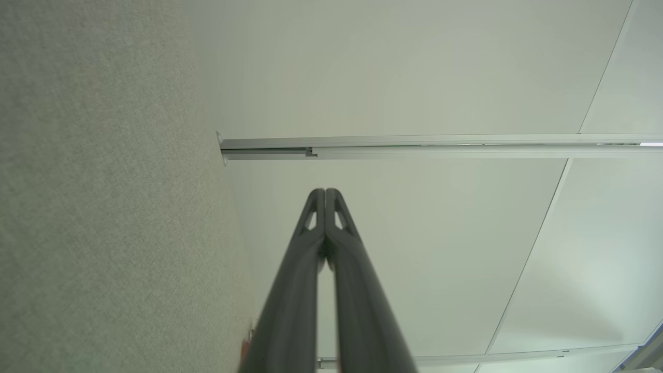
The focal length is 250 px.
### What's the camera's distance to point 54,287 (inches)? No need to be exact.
5

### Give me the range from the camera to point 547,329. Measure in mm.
1046

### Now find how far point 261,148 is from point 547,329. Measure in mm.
1382

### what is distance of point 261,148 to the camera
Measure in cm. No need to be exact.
74

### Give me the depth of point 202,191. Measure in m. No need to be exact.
0.31

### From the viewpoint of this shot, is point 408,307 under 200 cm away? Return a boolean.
true

